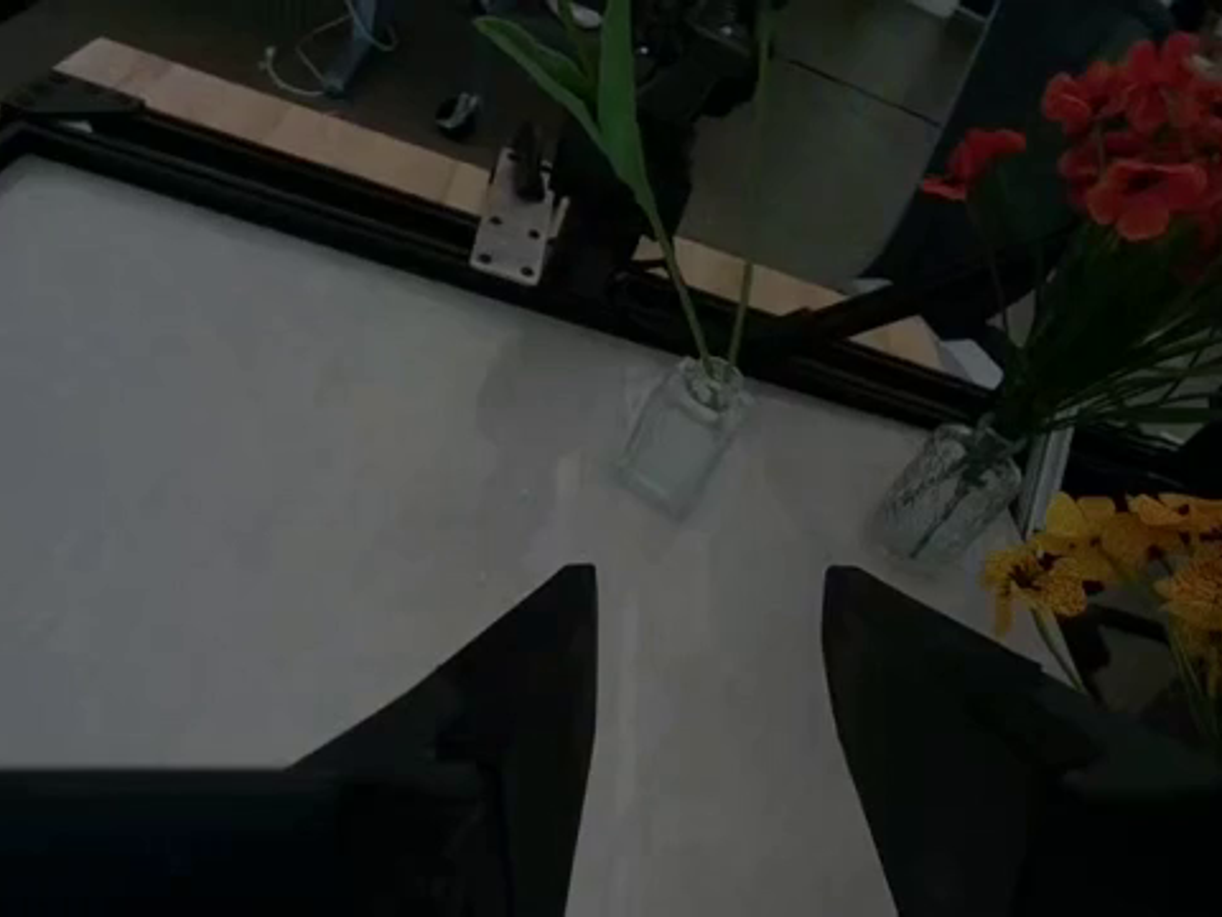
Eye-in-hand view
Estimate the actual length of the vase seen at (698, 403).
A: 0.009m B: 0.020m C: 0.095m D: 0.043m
C: 0.095m
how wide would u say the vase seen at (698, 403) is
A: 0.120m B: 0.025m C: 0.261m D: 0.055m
D: 0.055m
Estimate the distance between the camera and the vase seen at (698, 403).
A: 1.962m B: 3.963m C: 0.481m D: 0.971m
C: 0.481m
